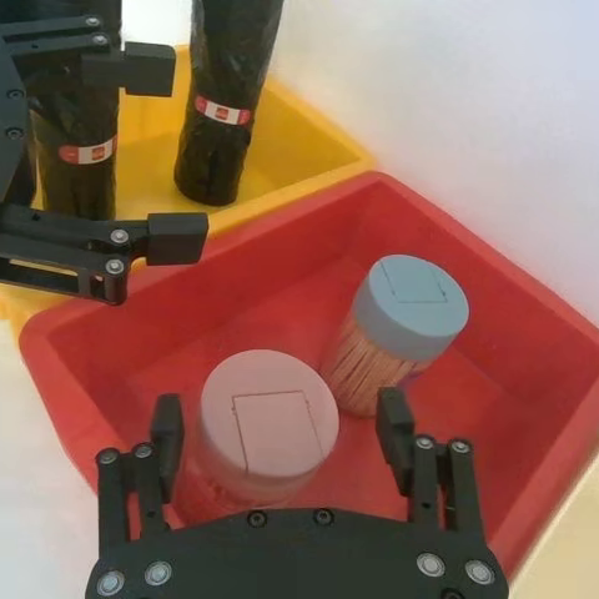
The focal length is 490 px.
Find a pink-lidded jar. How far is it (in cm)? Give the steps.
Location: (267, 412)
Opposite edges: (198, 428), (322, 460)
Size in pixels = sqrt((322 - 198)**2 + (460 - 428)**2) = 128 px
Physical size ~ 4.2 cm
Depth = focal length * physical size / size in pixels = 490 * 4.2 / 128 = 16.1 cm
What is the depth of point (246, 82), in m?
0.282
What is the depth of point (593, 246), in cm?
26.5
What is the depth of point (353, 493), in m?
0.238
